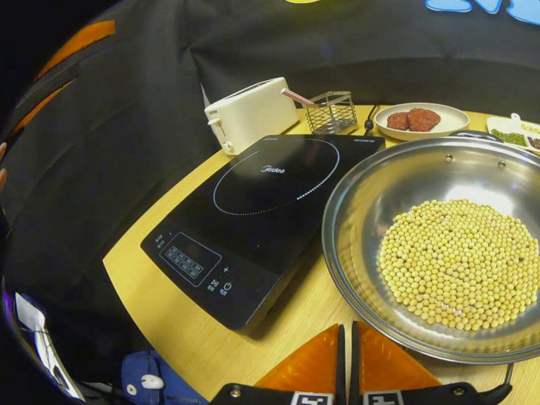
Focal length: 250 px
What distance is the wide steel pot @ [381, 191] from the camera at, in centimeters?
24.5 centimetres.
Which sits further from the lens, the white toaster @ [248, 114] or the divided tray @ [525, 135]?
The white toaster.
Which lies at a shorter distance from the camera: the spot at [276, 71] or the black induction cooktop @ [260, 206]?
The black induction cooktop @ [260, 206].
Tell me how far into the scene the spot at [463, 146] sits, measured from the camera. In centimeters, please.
21.4 centimetres.
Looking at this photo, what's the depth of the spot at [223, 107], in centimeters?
50.0 centimetres.
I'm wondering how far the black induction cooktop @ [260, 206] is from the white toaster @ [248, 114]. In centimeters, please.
33.5 centimetres.
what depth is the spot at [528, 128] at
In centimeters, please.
28.3 centimetres.
